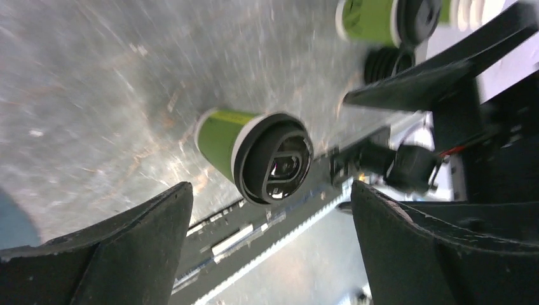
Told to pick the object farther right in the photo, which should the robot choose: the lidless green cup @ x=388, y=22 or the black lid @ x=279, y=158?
The lidless green cup
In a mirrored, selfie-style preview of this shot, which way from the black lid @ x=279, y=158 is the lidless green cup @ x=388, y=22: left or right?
Left
